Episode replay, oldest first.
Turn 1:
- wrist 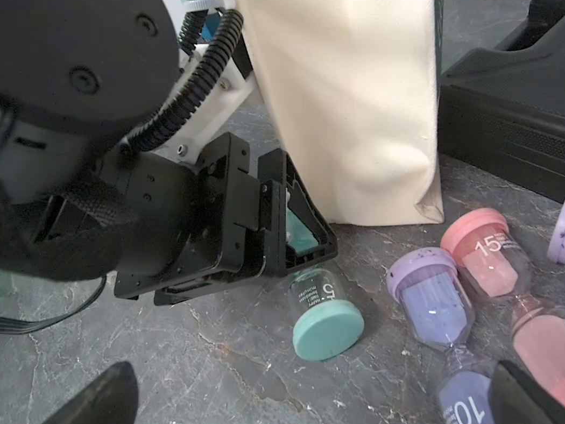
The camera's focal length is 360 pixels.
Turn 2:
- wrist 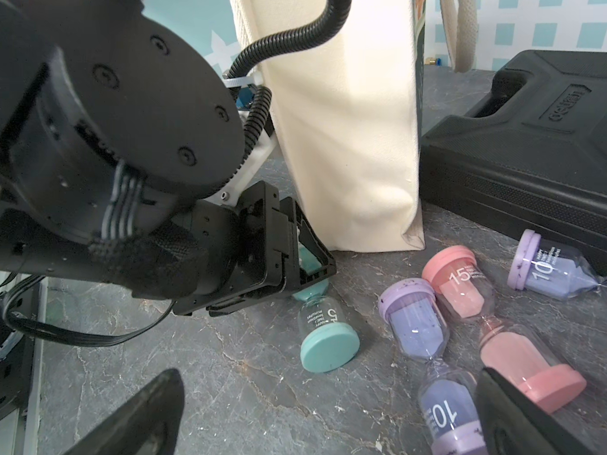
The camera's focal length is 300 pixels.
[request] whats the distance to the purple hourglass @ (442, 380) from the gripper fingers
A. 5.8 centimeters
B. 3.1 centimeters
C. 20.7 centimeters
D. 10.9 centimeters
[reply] D.
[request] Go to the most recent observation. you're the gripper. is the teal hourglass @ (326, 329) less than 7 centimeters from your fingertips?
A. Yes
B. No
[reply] B.
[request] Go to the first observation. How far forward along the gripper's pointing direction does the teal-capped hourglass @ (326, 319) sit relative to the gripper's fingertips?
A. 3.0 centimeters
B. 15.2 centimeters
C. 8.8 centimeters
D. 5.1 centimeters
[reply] C.
